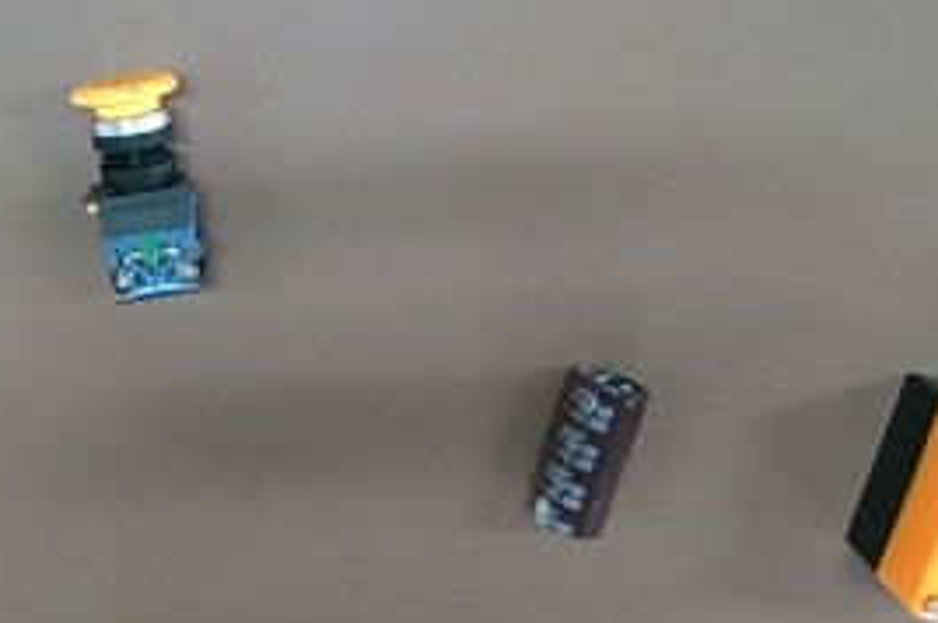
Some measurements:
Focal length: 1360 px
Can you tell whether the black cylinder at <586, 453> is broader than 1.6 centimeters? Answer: yes
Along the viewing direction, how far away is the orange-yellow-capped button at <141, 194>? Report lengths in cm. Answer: 49.0 centimeters, roughly.
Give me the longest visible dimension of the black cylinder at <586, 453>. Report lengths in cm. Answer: It comes to about 6.5 centimeters.
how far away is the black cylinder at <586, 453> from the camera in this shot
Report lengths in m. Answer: Around 0.515 meters.
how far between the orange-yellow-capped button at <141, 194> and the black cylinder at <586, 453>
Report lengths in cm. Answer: I get 19.4 centimeters.
